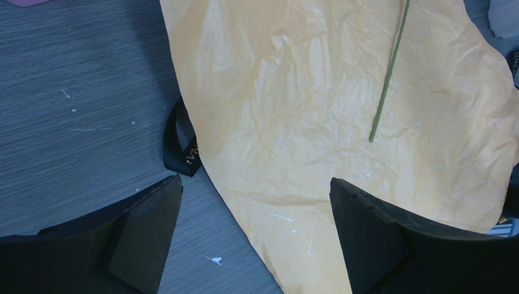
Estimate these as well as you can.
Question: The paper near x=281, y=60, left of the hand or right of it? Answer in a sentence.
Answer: In the photo, the paper near x=281, y=60 is found to the right of the gripper.

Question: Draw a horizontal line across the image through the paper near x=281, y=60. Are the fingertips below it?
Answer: Yes.

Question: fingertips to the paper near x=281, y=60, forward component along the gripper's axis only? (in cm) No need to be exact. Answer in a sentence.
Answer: The fingertips would draw level with the paper near x=281, y=60 after a forward move of 20cm.

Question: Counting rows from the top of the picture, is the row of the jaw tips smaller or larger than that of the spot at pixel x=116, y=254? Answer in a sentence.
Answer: The row number is smaller for the jaw tips.

